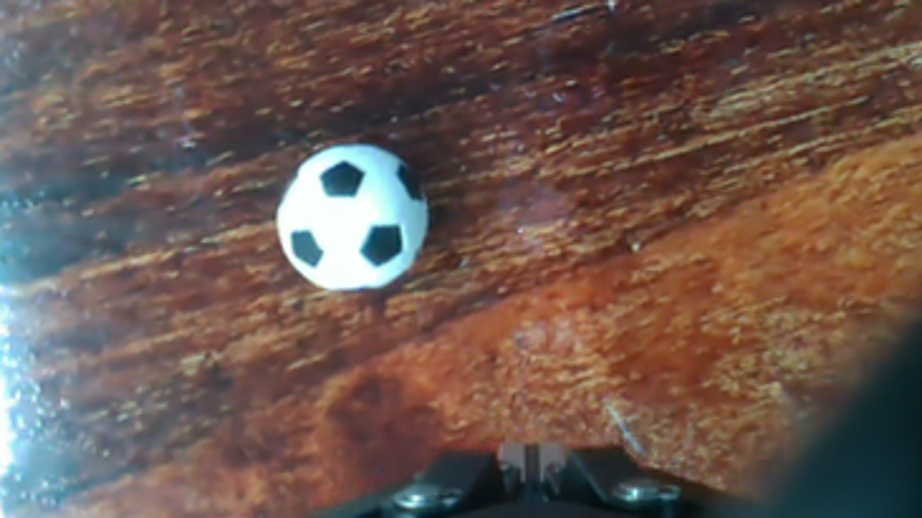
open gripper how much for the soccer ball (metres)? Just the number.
0.033

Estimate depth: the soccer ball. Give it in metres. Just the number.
0.264

